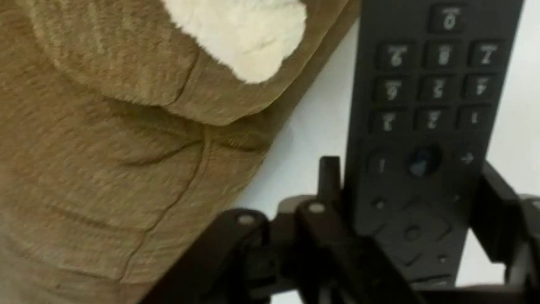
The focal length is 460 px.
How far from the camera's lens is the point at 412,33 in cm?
12.0

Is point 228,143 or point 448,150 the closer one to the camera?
point 448,150

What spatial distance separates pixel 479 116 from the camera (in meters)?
0.131

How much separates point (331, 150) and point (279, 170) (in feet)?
0.257

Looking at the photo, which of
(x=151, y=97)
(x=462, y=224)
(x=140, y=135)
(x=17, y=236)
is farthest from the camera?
(x=17, y=236)

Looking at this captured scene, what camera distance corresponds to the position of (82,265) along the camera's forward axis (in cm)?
56.9

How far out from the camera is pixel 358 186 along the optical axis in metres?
0.140

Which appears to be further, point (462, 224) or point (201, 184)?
point (201, 184)

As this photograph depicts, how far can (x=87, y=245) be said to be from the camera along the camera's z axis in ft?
1.738

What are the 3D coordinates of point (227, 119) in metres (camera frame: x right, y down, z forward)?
(-0.038, -0.030, 0.412)

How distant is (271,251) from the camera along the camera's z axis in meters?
0.116

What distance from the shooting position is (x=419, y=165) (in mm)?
138

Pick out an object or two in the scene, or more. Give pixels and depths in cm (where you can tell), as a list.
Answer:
- white fluffy toy [245,5]
- brown sofa [71,171]: 44.9 cm
- black remote [434,97]: 12.8 cm

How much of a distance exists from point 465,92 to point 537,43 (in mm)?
254

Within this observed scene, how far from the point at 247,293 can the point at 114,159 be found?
1.132ft

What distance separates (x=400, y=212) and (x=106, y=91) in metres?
0.295

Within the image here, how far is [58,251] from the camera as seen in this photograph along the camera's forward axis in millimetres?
559

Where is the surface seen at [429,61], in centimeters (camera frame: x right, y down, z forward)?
(4.5, -2.5, 12.3)
